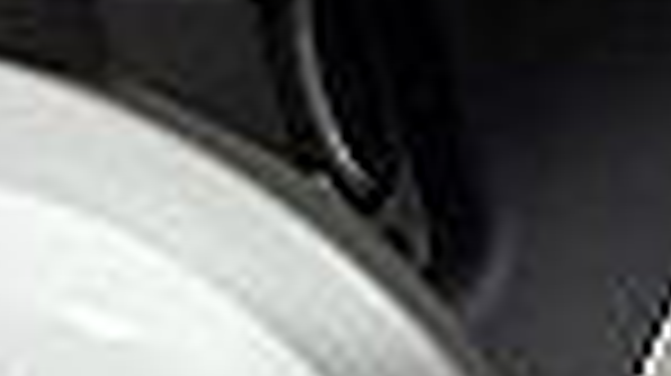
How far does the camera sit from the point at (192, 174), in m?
0.113 meters
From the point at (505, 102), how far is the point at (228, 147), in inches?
10.6 inches
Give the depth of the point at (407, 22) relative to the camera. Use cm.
38.2 centimeters
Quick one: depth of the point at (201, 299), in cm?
13.0 centimeters
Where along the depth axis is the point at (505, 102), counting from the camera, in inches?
14.5 inches
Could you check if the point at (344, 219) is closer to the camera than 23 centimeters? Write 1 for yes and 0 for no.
1
